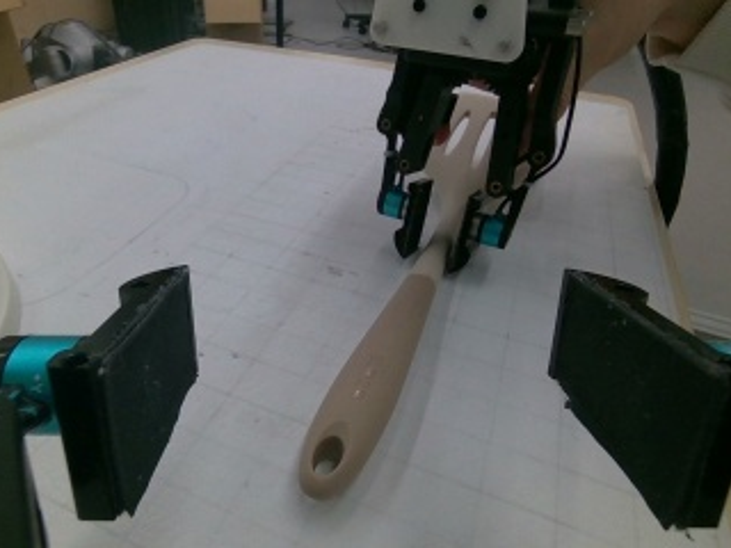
> So how far away from us is pixel (263, 389) in this picture? Round it. Spell it out.
nineteen centimetres
> Ranking pixel (87, 156) and pixel (400, 154) by distance from the camera, which comes out farther?
pixel (87, 156)
> Tell me how far into the scene pixel (608, 297) sits, measured from the camera. Round it. Spell it out.
nine centimetres
> Which one is more distant from the lens: pixel (227, 55) or pixel (423, 462)?
pixel (227, 55)
> From pixel (423, 462), how far is pixel (227, 55)? Round it. Spell it out.
fifty-seven centimetres
> Give me the depth of pixel (316, 450). Round it. Spell it out.
fifteen centimetres
> How far is it from pixel (400, 154) over to pixel (316, 450)? Round it. Spell it out.
fifteen centimetres
